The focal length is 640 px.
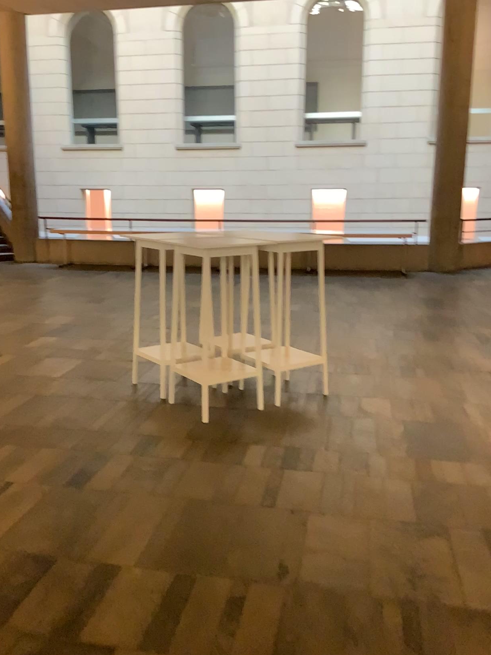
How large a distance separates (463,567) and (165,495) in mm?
1419

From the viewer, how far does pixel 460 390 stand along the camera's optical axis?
4.89 m

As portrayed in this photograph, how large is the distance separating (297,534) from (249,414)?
1570 millimetres

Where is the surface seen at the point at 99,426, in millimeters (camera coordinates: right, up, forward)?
(-941, -640, 4099)

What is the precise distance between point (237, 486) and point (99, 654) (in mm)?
1320

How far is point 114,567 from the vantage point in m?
2.60

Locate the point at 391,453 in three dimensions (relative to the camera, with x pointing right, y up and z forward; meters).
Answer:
(0.86, -0.74, 3.78)

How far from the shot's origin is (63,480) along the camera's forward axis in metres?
3.34

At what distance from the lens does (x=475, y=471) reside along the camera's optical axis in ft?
11.7

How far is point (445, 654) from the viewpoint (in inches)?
85.2

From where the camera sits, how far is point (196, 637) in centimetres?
222

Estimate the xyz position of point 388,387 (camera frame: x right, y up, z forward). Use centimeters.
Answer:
(109, -46, 492)

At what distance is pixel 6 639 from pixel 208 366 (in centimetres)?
245

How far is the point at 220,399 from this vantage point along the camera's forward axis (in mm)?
4706

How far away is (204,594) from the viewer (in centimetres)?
244

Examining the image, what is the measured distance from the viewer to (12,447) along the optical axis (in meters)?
3.76
